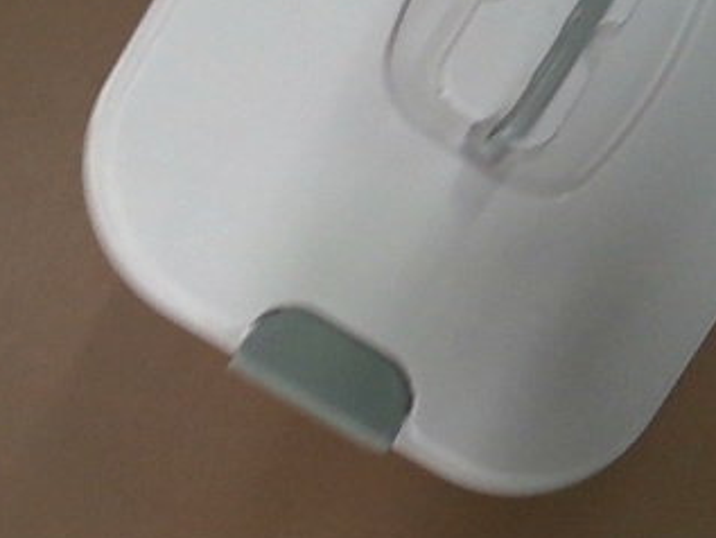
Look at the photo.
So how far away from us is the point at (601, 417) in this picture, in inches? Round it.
Approx. 13 in.
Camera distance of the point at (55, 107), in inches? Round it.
Approx. 17 in.
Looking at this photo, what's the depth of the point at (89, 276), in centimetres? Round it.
Approx. 44 cm.
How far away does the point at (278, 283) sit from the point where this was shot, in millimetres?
Approx. 308 mm.
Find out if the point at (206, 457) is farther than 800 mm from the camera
No.
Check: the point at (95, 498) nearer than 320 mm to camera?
No.
